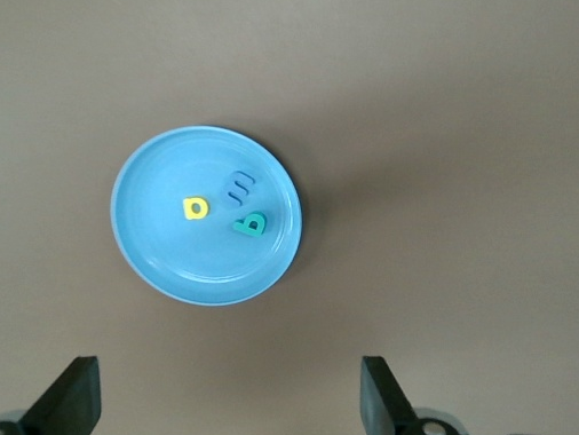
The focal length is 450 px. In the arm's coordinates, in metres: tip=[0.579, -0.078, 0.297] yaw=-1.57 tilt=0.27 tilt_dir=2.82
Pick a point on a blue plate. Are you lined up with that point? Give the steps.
Blue plate: at (206, 215)
Spot straight below the gripper: (274, 161)
Error right in the image ≈ -0.074 m
Error up in the image ≈ -0.063 m
Image right, in the arm's axes = (cos(yaw), sin(yaw)) = (cos(-1.57), sin(-1.57)) = (0.001, -1.000)
Image up, in the arm's axes = (-sin(yaw), cos(yaw)) = (1.000, 0.001)
Move = error right × image right + error up × image up = -0.074 × (0.001, -1.000) + (-0.063) × (1.000, 0.001) = (-0.063, 0.074) m
New position = tip + move = (0.579, -0.078) + (-0.063, 0.074) = (0.516, -0.004) m
Distance to move = √((-0.063)² + 0.074²) = 0.097 m
Lined up (within 0.02 m)? 0.097 ≥ 0.02, so no
